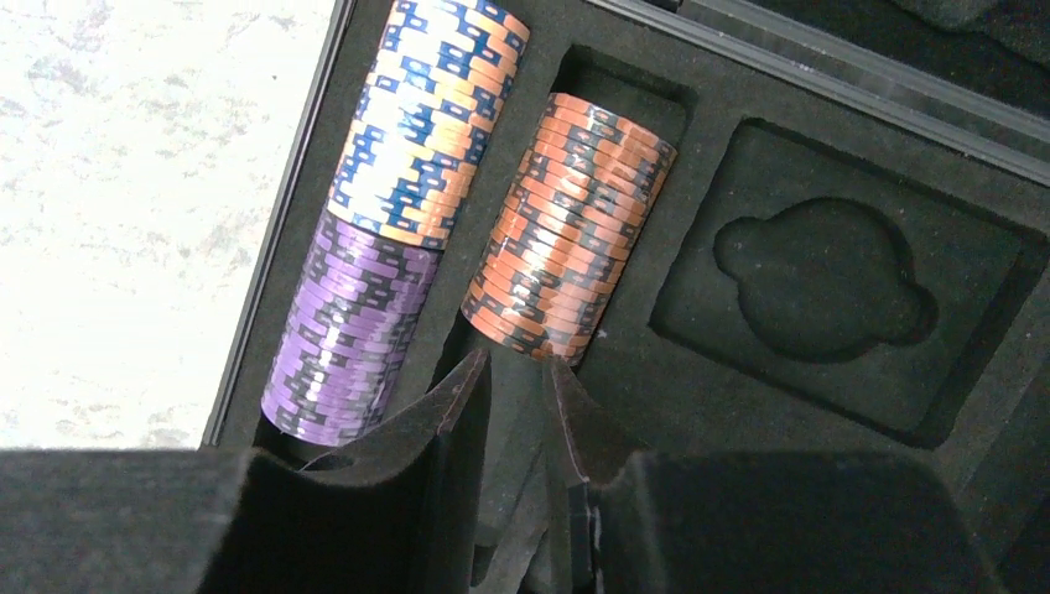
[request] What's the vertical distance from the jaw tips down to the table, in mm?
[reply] 69 mm.
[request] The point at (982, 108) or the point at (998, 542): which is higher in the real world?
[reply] The point at (982, 108).
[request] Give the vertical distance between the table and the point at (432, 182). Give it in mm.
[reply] 65 mm.
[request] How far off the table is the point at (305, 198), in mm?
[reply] 52 mm.
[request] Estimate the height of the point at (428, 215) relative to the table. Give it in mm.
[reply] 63 mm.
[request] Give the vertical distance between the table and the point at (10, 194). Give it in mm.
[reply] 0 mm.
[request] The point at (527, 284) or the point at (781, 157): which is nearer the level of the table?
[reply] The point at (781, 157).
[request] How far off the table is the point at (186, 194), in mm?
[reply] 0 mm.
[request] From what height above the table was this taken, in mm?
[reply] 211 mm.
